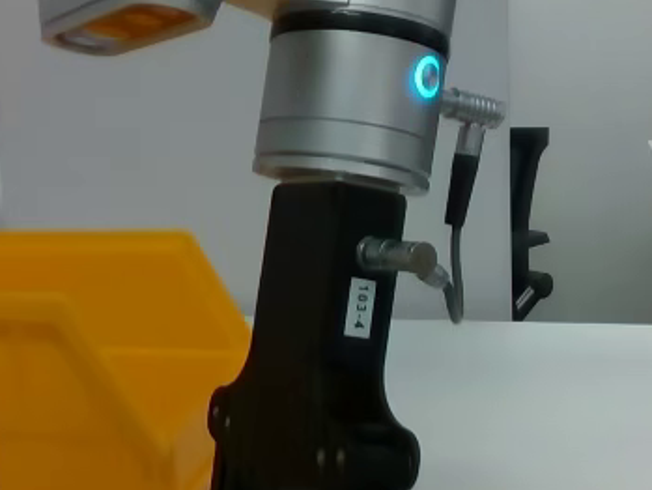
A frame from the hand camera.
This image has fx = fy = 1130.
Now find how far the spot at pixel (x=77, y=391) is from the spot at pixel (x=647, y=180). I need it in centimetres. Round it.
approximately 214 centimeters
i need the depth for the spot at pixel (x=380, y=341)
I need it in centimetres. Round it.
approximately 33 centimeters
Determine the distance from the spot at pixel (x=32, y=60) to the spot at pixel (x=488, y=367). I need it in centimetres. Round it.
approximately 43 centimeters
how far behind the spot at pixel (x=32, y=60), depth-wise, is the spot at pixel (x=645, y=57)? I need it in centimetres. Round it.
approximately 150 centimeters
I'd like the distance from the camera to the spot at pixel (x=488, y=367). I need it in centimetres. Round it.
approximately 73 centimeters
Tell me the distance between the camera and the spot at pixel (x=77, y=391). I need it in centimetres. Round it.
approximately 44 centimeters
